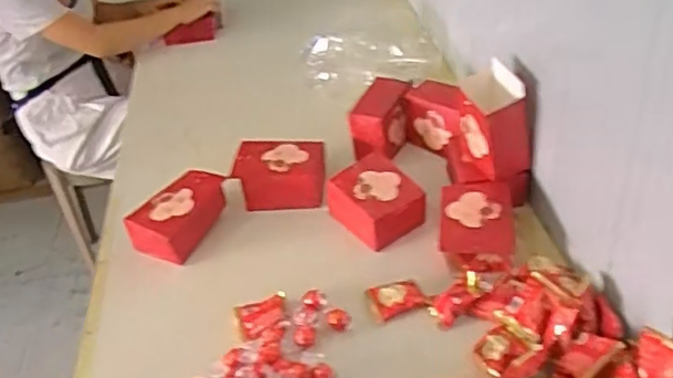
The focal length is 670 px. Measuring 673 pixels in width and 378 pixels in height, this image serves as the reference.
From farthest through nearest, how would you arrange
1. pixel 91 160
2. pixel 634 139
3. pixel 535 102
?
pixel 91 160
pixel 535 102
pixel 634 139

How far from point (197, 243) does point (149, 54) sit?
0.964 meters

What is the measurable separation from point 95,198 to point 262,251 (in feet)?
5.718

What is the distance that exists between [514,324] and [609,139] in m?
0.286

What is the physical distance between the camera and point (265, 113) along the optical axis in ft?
5.049

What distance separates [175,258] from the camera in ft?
3.576

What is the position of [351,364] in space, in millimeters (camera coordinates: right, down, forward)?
(20, 230, 873)

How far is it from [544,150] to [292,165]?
422mm

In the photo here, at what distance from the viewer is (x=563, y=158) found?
0.978 metres

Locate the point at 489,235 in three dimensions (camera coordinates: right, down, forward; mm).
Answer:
(216, 67, 943)

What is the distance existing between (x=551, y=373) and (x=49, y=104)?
1618 mm

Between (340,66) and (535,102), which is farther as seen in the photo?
(340,66)

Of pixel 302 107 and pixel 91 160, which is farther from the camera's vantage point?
pixel 91 160

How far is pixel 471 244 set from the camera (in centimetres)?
94.9

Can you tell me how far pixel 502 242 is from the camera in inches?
36.85

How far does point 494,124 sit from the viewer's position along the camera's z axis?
3.208ft

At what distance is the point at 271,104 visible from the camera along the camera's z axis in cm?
155.6

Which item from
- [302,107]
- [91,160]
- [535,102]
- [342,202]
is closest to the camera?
[535,102]

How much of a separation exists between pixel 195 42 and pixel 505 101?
45.15 inches

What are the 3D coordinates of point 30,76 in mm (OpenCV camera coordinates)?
(-870, -319, 1914)

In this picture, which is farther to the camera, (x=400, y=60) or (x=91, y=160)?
(x=91, y=160)

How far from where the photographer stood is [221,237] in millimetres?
1143

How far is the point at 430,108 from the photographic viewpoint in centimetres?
118.6
